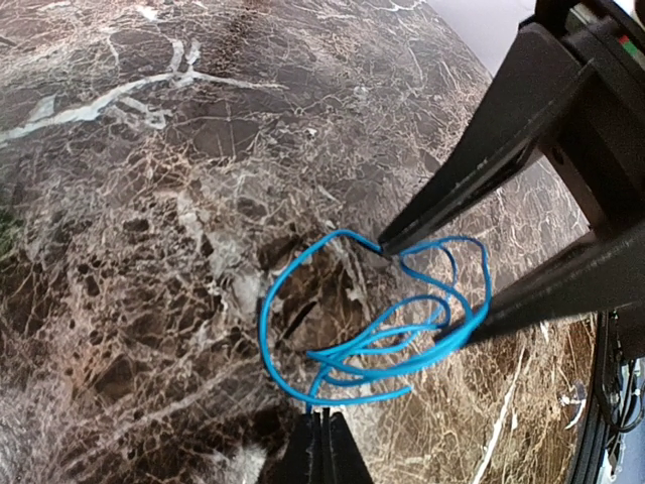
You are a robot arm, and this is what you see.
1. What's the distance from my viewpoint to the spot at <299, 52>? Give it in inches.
About 6.5 in.
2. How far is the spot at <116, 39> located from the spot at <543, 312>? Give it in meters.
That's roughly 0.180 m.
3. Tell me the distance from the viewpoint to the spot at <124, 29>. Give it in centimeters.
I'd say 11.5 cm.
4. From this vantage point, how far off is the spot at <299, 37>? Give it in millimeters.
Maybe 172 mm.
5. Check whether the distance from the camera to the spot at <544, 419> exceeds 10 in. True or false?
False.
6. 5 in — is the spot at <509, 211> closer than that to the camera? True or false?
False.
